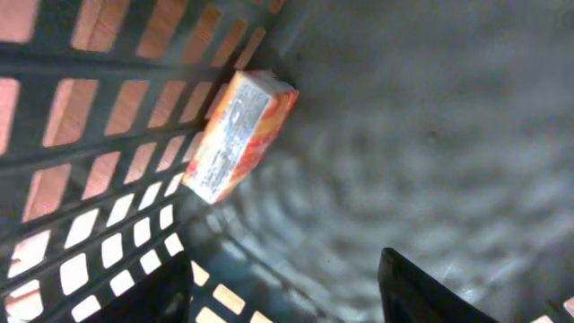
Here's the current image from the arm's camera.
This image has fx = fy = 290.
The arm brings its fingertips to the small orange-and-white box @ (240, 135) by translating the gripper 0.023 meters to the left, 0.019 meters up and 0.070 meters forward.
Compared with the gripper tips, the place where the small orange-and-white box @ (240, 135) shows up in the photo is higher.
